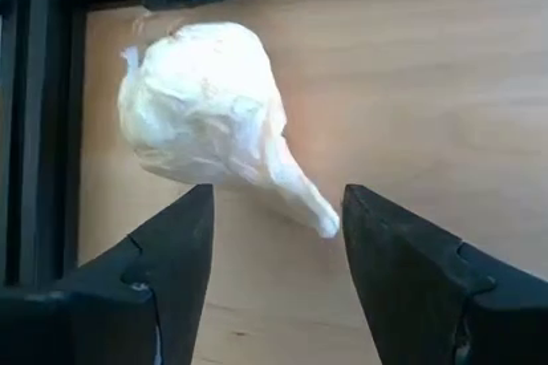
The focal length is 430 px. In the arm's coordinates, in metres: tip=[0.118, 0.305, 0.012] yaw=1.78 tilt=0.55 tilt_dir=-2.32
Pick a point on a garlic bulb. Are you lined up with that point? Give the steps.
Garlic bulb: at (203, 126)
Going straight down, the gripper lands at: (270, 204)
Offset right in the picture ≈ -0.010 m
Offset up in the picture ≈ 0.020 m
Picture right, in the arm's axes = (cos(yaw), sin(yaw)) = (cos(1.78), sin(1.78)) = (-0.208, 0.978)
Picture up, in the arm's axes = (-sin(yaw), cos(yaw)) = (-0.978, -0.208)
Move = offset right * picture right + offset up * picture up = -0.010 * (-0.208, 0.978) + 0.020 * (-0.978, -0.208) = (-0.017, -0.014) m
New position = tip + move = (0.118, 0.305) + (-0.017, -0.014) = (0.101, 0.291) m
Length of the move = sqrt((-0.017)^2 + (-0.014)^2) = 0.022 m
Lined up (within 0.02 m)? 0.022 >= 0.02, so no
